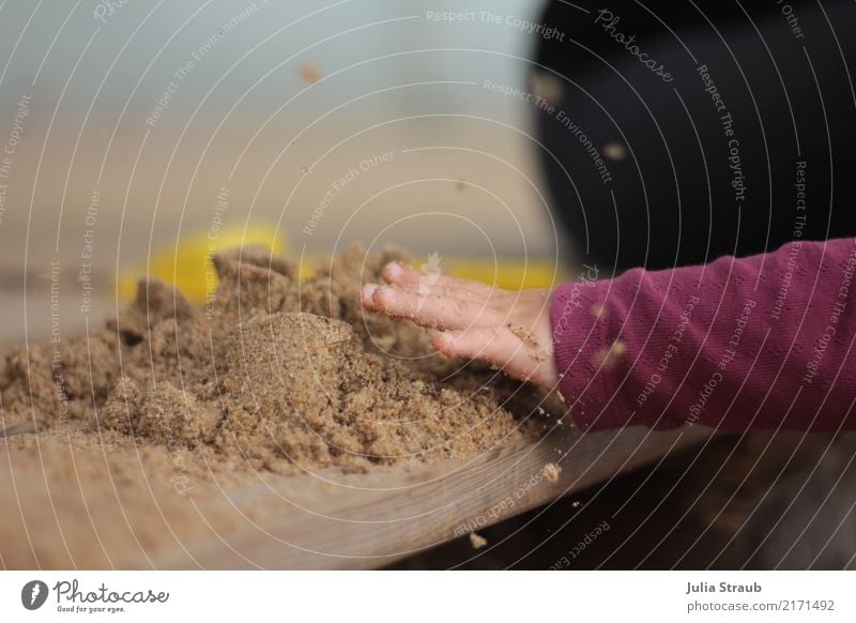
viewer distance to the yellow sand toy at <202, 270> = 708mm
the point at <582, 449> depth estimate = 696mm
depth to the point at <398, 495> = 626mm
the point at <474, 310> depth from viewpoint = 686mm
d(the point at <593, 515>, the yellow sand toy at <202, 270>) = 278mm
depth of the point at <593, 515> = 730mm
